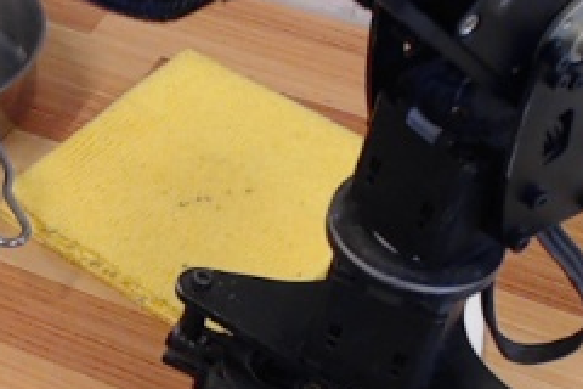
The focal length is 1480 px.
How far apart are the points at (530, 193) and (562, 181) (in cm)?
1.0
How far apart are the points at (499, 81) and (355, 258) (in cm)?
6.2
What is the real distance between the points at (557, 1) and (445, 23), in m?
0.02
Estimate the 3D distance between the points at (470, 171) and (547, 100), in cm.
2.5
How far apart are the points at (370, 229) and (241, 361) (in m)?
0.06
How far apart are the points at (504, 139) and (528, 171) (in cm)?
1.0
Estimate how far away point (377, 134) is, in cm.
31.3
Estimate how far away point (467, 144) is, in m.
0.30
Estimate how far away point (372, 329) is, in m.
0.34
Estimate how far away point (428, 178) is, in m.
0.30
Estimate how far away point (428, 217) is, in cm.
30.8
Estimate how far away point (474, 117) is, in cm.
30.3
